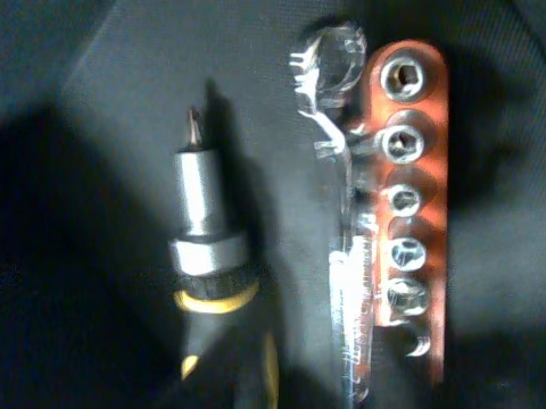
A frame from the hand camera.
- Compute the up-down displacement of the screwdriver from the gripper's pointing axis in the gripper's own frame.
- Up: 0.3 in.
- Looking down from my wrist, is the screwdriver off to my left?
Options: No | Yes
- Yes
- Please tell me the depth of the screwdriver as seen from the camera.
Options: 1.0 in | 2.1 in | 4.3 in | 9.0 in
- 4.3 in
